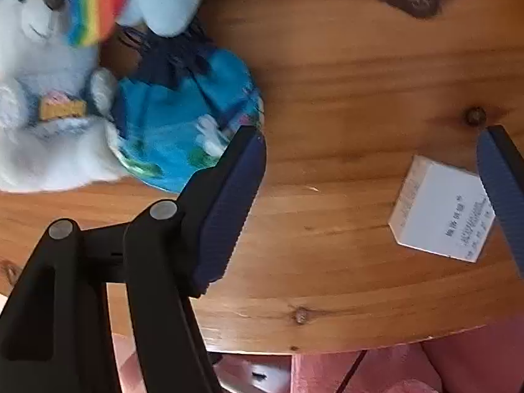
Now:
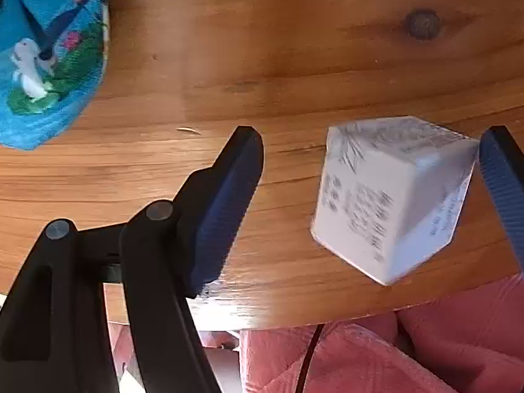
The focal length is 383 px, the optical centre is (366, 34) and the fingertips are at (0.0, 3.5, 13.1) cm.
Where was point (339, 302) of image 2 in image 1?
[403, 326]
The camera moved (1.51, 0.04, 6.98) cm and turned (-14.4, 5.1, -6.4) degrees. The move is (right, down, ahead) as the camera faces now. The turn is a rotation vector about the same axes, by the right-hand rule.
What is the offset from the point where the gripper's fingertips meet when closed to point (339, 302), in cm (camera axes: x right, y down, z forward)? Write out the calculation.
In image 1: (403, 326)
Lens distortion: too large to triangulate
Depth by eye ~ 14.1 cm
Right of the camera ~ -1.2 cm
Down from the camera ~ 12.0 cm
From the fingertips = (right, down, depth) - fingertips = (-1.2, 12.0, 14.1) - (0.0, 3.5, 13.1) = (-1.2, 8.5, 1.0) cm
Between the fingers? no
